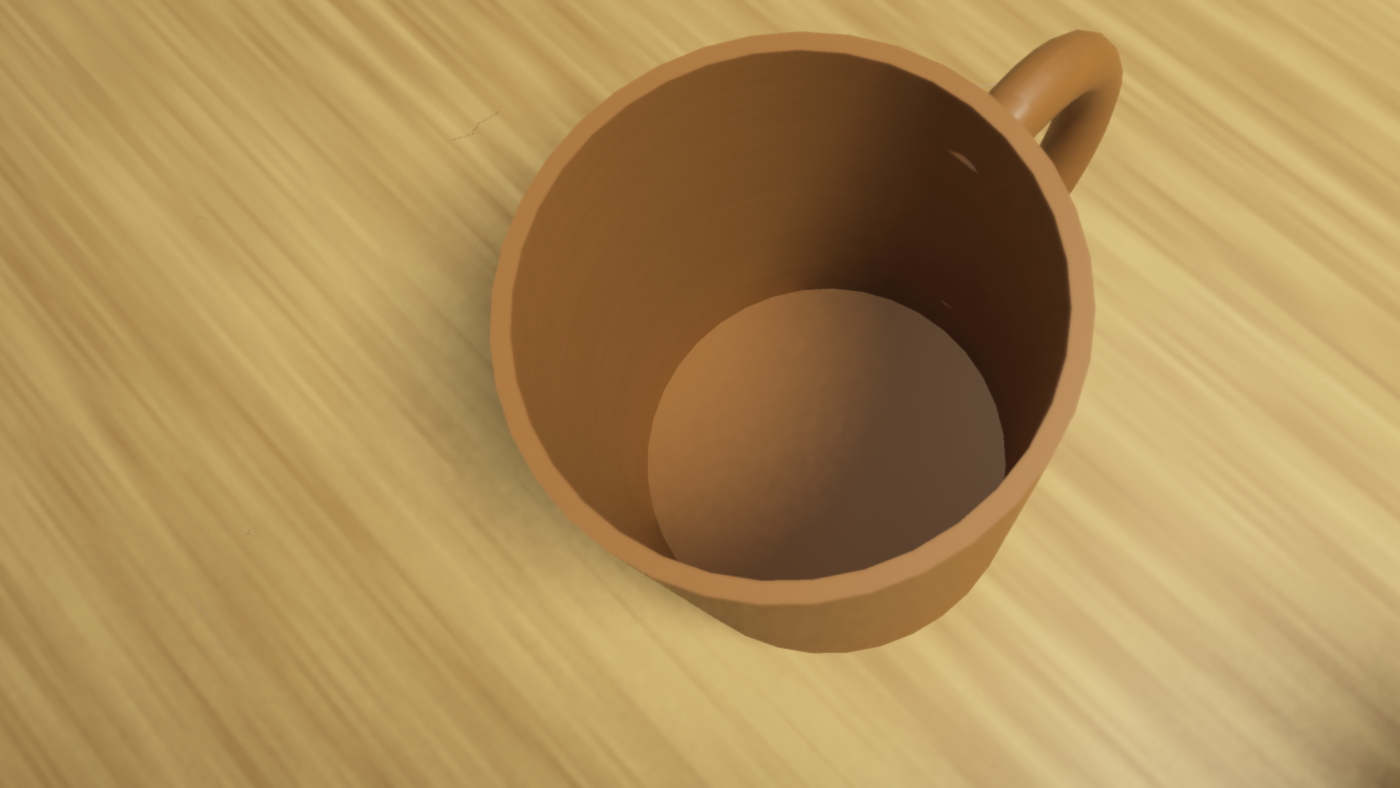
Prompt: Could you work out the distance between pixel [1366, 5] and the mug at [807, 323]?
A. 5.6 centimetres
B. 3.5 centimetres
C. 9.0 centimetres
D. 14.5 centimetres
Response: D

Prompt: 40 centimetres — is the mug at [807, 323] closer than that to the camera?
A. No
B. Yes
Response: B

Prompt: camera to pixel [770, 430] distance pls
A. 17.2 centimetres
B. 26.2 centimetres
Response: B

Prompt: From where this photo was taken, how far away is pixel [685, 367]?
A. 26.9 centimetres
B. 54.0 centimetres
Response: A

